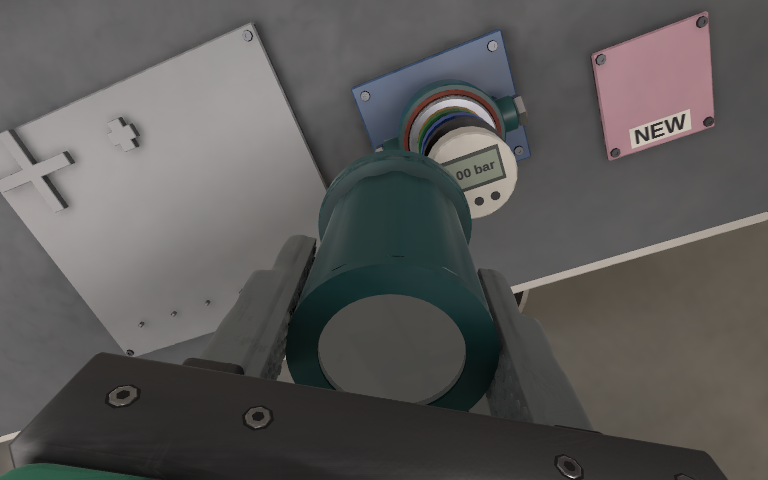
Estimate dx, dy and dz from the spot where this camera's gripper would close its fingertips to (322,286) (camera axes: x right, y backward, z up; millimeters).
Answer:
(-20, 51, 1)

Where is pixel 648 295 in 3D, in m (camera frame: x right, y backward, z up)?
(0.881, -1.443, -0.185)

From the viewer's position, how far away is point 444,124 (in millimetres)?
252

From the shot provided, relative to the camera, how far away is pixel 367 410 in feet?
0.239

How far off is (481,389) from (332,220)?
8.2 centimetres

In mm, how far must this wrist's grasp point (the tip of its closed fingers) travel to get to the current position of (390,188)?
33

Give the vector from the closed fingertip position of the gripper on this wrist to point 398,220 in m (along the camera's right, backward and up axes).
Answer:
(0.001, 0.029, 0.019)

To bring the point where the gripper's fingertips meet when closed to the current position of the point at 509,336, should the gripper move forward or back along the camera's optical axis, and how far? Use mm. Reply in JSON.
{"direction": "back", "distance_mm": 40}

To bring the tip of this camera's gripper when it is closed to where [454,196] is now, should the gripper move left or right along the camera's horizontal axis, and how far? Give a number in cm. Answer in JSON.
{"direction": "right", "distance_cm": 2.8}

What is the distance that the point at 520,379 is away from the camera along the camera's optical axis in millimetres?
108

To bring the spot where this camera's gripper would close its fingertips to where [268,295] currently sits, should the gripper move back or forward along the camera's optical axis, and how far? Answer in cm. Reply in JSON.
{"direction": "back", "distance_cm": 4.6}

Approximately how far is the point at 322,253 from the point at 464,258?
4.6 centimetres

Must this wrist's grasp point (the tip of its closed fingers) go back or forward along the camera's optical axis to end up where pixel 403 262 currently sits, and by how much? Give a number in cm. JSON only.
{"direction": "back", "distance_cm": 5.4}

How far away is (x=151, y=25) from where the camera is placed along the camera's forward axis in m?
0.360

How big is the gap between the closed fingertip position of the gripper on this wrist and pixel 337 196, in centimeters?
5.0

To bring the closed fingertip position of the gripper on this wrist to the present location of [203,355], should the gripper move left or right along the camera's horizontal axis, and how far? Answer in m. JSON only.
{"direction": "left", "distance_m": 0.043}

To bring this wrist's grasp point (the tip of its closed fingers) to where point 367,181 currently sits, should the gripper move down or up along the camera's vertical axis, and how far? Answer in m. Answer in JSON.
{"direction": "up", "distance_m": 0.038}

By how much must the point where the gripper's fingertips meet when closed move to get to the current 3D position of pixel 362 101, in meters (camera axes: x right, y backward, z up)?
(-0.022, -0.205, 0.131)

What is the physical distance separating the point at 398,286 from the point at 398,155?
9.1cm

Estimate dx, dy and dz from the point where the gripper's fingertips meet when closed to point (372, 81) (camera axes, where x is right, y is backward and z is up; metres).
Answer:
(-0.013, -0.198, 0.146)
